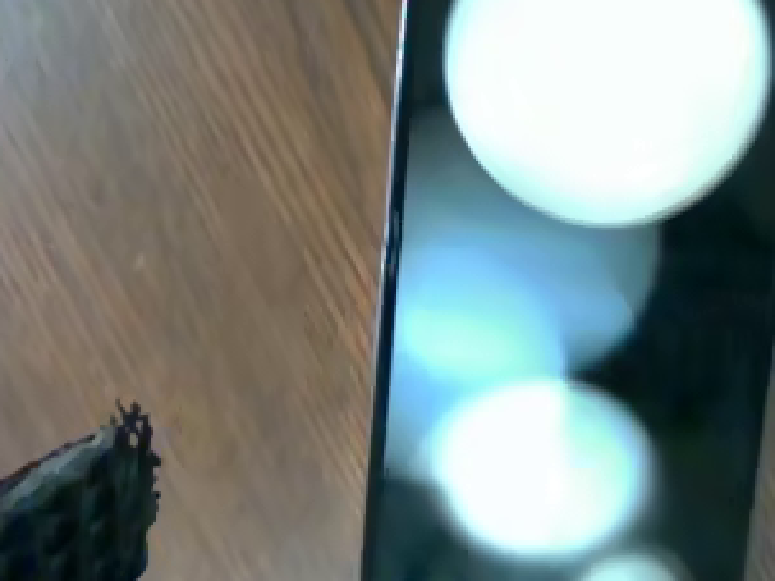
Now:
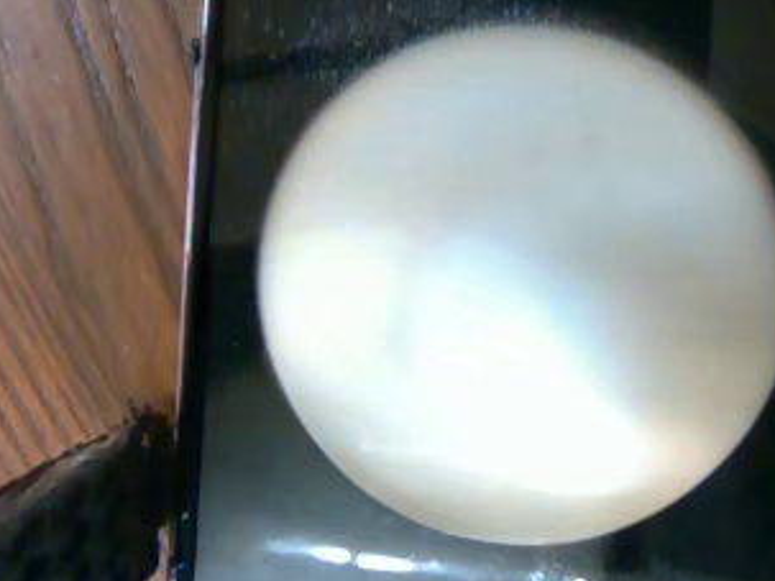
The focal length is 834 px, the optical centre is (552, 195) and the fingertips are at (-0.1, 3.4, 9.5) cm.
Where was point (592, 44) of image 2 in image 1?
out of view
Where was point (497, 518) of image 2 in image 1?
[587, 204]
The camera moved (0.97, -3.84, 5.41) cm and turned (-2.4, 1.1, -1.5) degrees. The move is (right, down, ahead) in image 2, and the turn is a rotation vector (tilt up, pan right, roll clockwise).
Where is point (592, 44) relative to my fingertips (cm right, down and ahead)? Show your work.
Match in image 1: out of view, so can't triangulate
Depth by eye ~ 8.1 cm
Right of the camera = (x - centre x) * depth / focal length = (592 - 552) * 8.1 / 834 = 0.4 cm
Down from the camera = (y - centre y) * depth / focal length = (44 - 195) * 8.1 / 834 = -1.5 cm
Offset = (right, down, depth) - fingertips = (0.4, -1.5, 8.1) - (-0.1, 3.4, 9.5) = (0.5, -4.9, -1.4) cm
Would closing now pinch that exact spot? no
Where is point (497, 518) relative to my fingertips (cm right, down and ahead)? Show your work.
Match in image 1: (587, 204)
Lens distortion: small
Corrected for the turn = (587, 204) rotated by (2.4, -1.1, 1.5) degrees = (571, 170)
Parallax in y = 170 - 518 = -348 px
Pixels from centre = 170 - 195 = -25 px
Depth = (focal length * move down - pixels from centre * move ahead) / parallax = (834 * (-3.84) - (-25) * 5.41) / (-348) = (-3202.56 - (-135.25)) / (-348) = -3067.31 / (-348) = 8.8 cm
Right of the camera = (x - centre x) * depth / focal length = (497 - 552) * 8.8 / 834 = -0.6 cm
Down from the camera = (y - centre y) * depth / focal length = (518 - 195) * 8.8 / 834 = 3.4 cm
Offset = (right, down, depth) - fingertips = (-0.6, 3.4, 8.8) - (-0.1, 3.4, 9.5) = (-0.5, 0.0, -0.7) cm
Would closing now pinch that exact spot? yes
